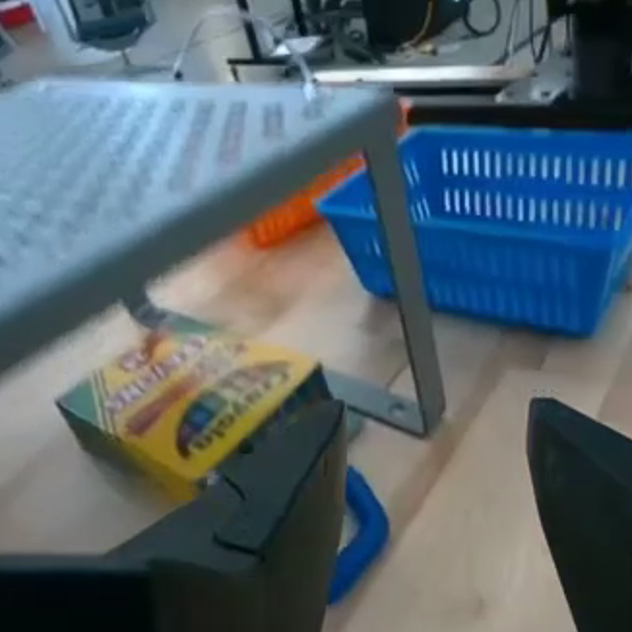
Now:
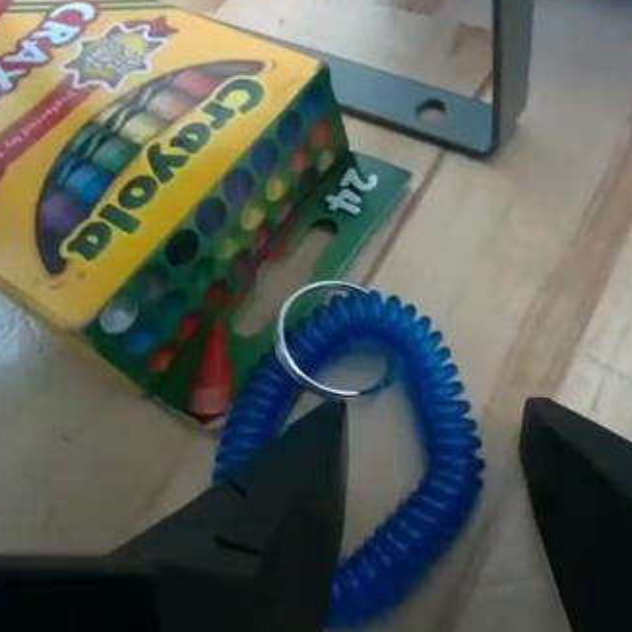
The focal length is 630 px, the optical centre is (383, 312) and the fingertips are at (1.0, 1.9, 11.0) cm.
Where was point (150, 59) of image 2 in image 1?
[234, 362]
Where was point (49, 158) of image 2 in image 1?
[183, 407]
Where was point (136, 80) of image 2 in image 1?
[227, 371]
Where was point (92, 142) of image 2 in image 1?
[204, 400]
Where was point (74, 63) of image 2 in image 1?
[197, 364]
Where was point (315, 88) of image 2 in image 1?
[314, 373]
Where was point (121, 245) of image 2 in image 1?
[217, 444]
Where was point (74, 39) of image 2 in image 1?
[197, 353]
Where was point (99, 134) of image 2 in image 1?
[208, 396]
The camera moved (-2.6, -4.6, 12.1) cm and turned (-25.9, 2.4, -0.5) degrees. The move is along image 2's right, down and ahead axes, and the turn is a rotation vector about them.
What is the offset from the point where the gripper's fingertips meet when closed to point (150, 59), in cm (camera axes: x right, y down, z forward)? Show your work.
Same point in image 1: (234, 362)
Lens distortion: small
With the camera's turn undone = (234, 362) rotated by (25.9, -2.4, 0.5) degrees = (195, 63)
Disparity in x = 195 − 150 = 45 px
Pixels from centre = 195 − 383 = -188 px
Depth = (focal length × move right − pixels from centre × move ahead) / disparity = (630 × (-2.6) − (-188) × 12.1) / 45 = (-1638 − (-2274.8)) / 45 = 636.8 / 45 = 14.2 cm
Right of the camera = (x − centre x) × depth / focal length = (150 − 383) × 14.2 / 630 = -5.3 cm
Down from the camera = (y − centre y) × depth / focal length = (59 − 312) × 14.2 / 630 = -5.7 cm
Offset = (right, down, depth) − fingertips = (-5.3, -5.7, 14.2) − (1.0, 1.9, 11.0) = (-6.3, -7.6, 3.2) cm
Is that point where the fingertips would close? no
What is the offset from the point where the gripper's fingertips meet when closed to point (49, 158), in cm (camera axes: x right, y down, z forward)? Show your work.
Same point in image 1: (183, 407)
Lens distortion: small
With the camera's turn undone = (183, 407) rotated by (25.9, -2.4, 0.5) degrees = (146, 113)
Disparity in x = 146 − 49 = 97 px
Pixels from centre = 146 − 383 = -237 px
Depth = (focal length × move right − pixels from centre × move ahead) / disparity = (630 × (-2.6) − (-237) × 12.1) / 97 = (-1638 − (-2867.7)) / 97 = 1229.7 / 97 = 12.7 cm
Right of the camera = (x − centre x) × depth / focal length = (49 − 383) × 12.7 / 630 = -6.7 cm
Down from the camera = (y − centre y) × depth / focal length = (158 − 312) × 12.7 / 630 = -3.1 cm
Offset = (right, down, depth) − fingertips = (-6.7, -3.1, 12.7) − (1.0, 1.9, 11.0) = (-7.7, -5.0, 1.7) cm
Is that point where the fingertips would close? no
